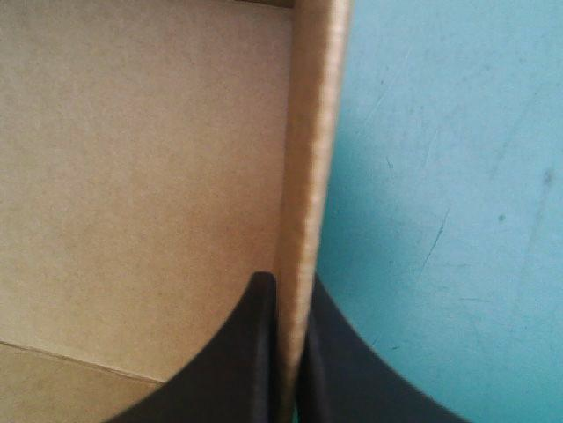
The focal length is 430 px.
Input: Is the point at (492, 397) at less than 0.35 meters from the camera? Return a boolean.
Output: true
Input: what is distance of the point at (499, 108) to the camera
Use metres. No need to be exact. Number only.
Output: 0.28
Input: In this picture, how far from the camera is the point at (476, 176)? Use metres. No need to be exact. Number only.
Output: 0.28
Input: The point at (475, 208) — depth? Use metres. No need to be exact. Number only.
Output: 0.28
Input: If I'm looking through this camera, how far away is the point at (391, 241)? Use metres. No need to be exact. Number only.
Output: 0.29
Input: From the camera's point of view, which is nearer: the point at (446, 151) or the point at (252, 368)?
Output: point at (252, 368)
